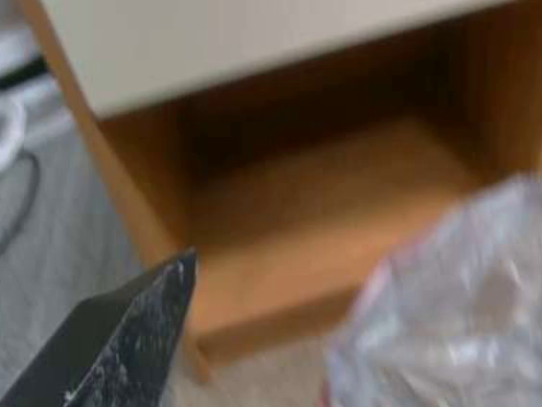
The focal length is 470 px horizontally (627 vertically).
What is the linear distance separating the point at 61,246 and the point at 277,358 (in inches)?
15.07

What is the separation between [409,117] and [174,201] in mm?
315

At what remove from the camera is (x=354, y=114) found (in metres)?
0.649

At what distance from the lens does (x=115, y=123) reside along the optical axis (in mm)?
405

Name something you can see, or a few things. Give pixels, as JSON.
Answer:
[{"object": "bag", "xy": [499, 388]}]

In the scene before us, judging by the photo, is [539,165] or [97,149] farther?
[539,165]

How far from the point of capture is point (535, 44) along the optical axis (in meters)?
0.407

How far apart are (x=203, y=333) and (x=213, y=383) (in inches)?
2.37

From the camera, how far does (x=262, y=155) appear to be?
2.099 feet

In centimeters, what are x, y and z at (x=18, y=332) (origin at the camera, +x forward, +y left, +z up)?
(65.6, 32.4, -12.8)

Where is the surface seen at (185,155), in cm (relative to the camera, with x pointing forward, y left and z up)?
(62.4, 10.5, 4.4)

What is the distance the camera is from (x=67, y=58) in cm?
33.9

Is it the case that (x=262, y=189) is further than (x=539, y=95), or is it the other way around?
(x=262, y=189)

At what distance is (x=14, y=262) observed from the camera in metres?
0.739

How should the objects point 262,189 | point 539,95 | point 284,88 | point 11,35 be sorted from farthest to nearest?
point 11,35 > point 284,88 > point 262,189 > point 539,95

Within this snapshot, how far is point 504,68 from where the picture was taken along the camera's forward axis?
474mm

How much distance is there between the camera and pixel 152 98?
36.0 cm

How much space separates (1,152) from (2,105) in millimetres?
115
